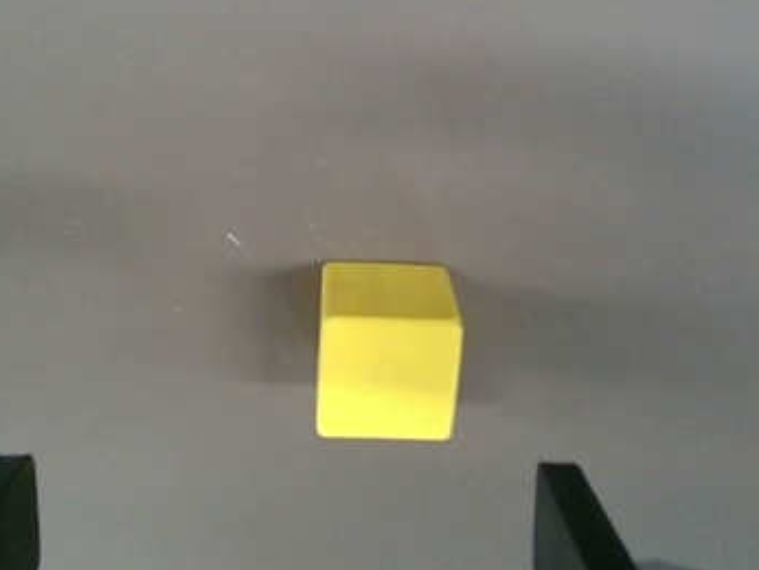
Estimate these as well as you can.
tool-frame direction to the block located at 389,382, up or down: down
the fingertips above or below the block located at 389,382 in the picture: below
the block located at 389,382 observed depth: 30.0 centimeters
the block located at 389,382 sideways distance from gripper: right: 2.6 centimeters
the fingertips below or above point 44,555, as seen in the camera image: above
